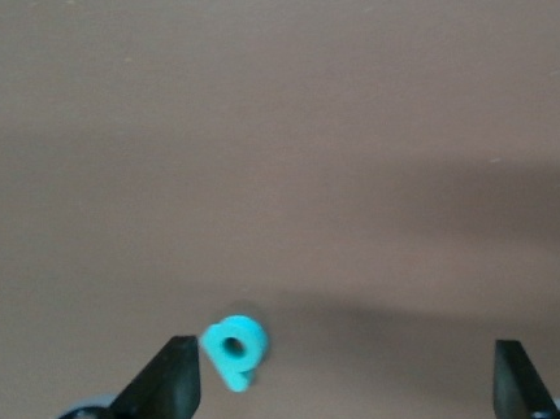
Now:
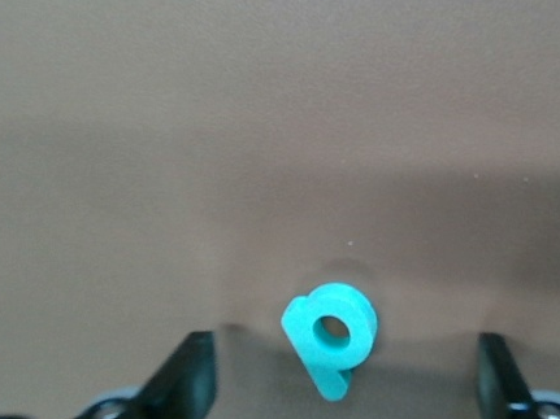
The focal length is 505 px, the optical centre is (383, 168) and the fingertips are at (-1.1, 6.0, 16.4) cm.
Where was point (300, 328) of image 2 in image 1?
[213, 345]
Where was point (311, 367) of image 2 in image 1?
[220, 370]
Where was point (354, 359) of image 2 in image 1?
[249, 365]
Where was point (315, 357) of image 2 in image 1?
[223, 363]
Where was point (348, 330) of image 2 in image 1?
[245, 347]
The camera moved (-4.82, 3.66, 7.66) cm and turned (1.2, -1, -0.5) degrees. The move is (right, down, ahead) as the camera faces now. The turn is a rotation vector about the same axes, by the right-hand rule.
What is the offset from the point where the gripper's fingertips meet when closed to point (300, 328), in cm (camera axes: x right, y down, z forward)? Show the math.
In image 1: (213, 345)
Lens distortion: small
Without the rotation = (213, 345) rotated by (-1.2, 1, 0.5) degrees = (220, 354)
Parallax in x = 220 - 300 = -80 px
Pixels from centre = 220 - 383 = -163 px
Depth = (focal length * move right - pixels from centre * move ahead) / parallax = (505 * (-4.82) - (-163) * 7.66) / (-80) = (-2434.1 - (-1248.58)) / (-80) = -1185.52 / (-80) = 14.8 cm
Right of the camera = (x - centre x) * depth / focal length = (300 - 383) * 14.8 / 505 = -2.4 cm
Down from the camera = (y - centre y) * depth / focal length = (328 - 168) * 14.8 / 505 = 4.7 cm
Offset = (right, down, depth) - fingertips = (-2.4, 4.7, 14.8) - (-1.1, 6.0, 16.4) = (-1.3, -1.3, -1.6) cm
Between the fingers? maybe
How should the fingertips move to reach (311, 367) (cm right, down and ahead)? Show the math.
In image 1: (220, 370)
Lens distortion: small
Without the rotation = (220, 370) rotated by (-1.2, 1, 0.5) degrees = (227, 380)
Parallax in x = 227 - 311 = -84 px
Pixels from centre = 227 - 383 = -156 px
Depth = (focal length * move right - pixels from centre * move ahead) / parallax = (505 * (-4.82) - (-156) * 7.66) / (-84) = (-2434.1 - (-1194.96)) / (-84) = -1239.14 / (-84) = 14.8 cm
Right of the camera = (x - centre x) * depth / focal length = (311 - 383) * 14.8 / 505 = -2.1 cm
Down from the camera = (y - centre y) * depth / focal length = (367 - 168) * 14.8 / 505 = 5.8 cm
Offset = (right, down, depth) - fingertips = (-2.1, 5.8, 14.8) - (-1.1, 6.0, 16.4) = (-1.0, -0.2, -1.6) cm
Between the fingers? yes
